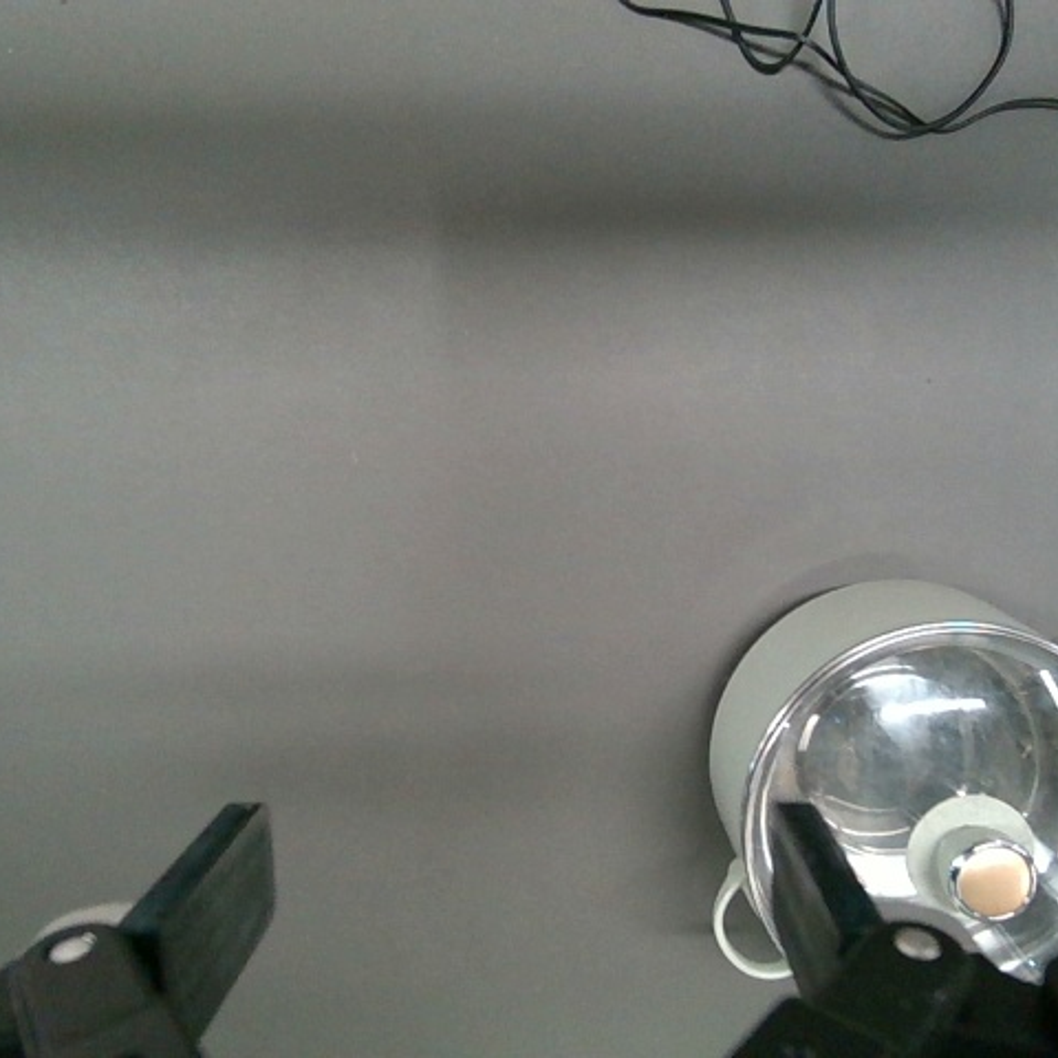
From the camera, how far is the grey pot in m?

0.492

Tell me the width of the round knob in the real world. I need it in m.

0.039

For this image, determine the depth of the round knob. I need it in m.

0.425

